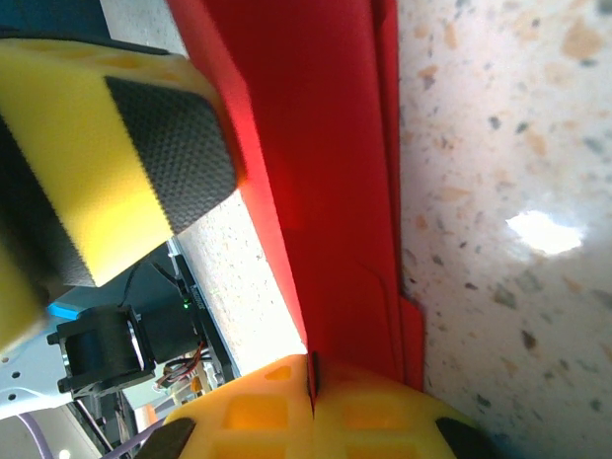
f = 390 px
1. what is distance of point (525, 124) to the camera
About 4 cm from the camera.
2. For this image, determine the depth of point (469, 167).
Maybe 5 cm.
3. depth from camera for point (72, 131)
Somewhere near 6 cm.
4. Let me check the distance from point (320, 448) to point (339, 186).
Roughly 4 cm in a straight line.
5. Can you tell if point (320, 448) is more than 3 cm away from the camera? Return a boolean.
True
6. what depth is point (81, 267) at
Estimated at 8 cm.
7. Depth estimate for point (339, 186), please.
I'd estimate 7 cm.
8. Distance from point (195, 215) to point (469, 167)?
Best guess: 5 cm.
